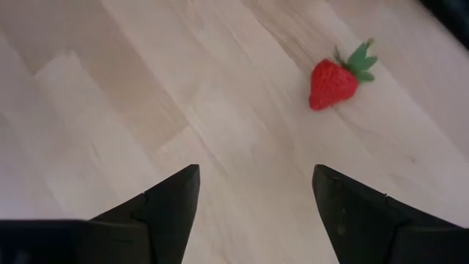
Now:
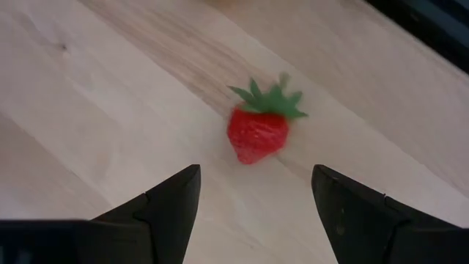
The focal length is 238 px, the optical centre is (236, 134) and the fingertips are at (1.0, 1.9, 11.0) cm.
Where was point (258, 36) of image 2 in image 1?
[346, 20]
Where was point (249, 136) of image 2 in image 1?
[328, 81]
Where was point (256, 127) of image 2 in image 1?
[335, 75]
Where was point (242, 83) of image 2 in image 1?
[324, 51]
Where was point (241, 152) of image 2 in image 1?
[318, 93]
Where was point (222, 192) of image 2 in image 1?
[288, 131]
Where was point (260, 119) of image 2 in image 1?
[342, 69]
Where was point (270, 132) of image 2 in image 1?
[345, 82]
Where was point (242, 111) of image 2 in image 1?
[327, 61]
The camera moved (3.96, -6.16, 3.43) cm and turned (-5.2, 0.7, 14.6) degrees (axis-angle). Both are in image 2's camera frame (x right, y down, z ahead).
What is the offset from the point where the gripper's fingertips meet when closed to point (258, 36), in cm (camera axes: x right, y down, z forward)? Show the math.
Same point in image 1: (346, 20)
Lens distortion: small
With the camera's turn undone = (346, 20) rotated by (5.2, -0.7, -14.6) degrees = (312, -32)
Shift in y = -32 - 36 = -68 px
Pixels from centre = -32 - 134 = -166 px
Depth = (focal length * move down - pixels from centre * move ahead) / shift = (238 * (-6.16) - (-166) * 3.43) / (-68) = (-1466.08 - (-569.38)) / (-68) = -896.7 / (-68) = 13.2 cm
Right of the camera = (x - centre x) * depth / focal length = (258 - 236) * 13.2 / 238 = 1.2 cm
Down from the camera = (y - centre y) * depth / focal length = (36 - 134) * 13.2 / 238 = -5.4 cm
Offset = (right, down, depth) - fingertips = (1.2, -5.4, 13.2) - (1.0, 1.9, 11.0) = (0.2, -7.3, 2.2) cm
Between the fingers? no
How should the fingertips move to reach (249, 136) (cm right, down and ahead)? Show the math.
Same point in image 1: (328, 81)
Lens distortion: small
With the camera's turn undone = (328, 81) rotated by (5.2, -0.7, -14.6) degrees = (308, 36)
Shift in y = 36 - 136 = -100 px
Pixels from centre = 36 - 134 = -98 px
Depth = (focal length * move down - pixels from centre * move ahead) / shift = (238 * (-6.16) - (-98) * 3.43) / (-100) = (-1466.08 - (-336.14)) / (-100) = -1129.94 / (-100) = 11.3 cm
Right of the camera = (x - centre x) * depth / focal length = (249 - 236) * 11.3 / 238 = 0.6 cm
Down from the camera = (y - centre y) * depth / focal length = (136 - 134) * 11.3 / 238 = 0.1 cm
Offset = (right, down, depth) - fingertips = (0.6, 0.1, 11.3) - (1.0, 1.9, 11.0) = (-0.4, -1.8, 0.3) cm
Between the fingers? maybe
